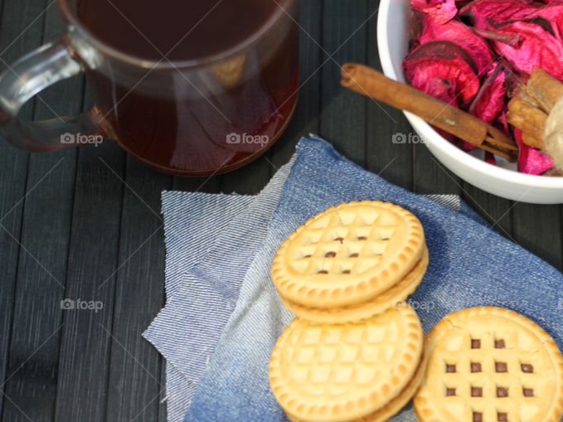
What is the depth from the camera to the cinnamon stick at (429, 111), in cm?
49.6
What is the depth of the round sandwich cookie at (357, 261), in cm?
51.0
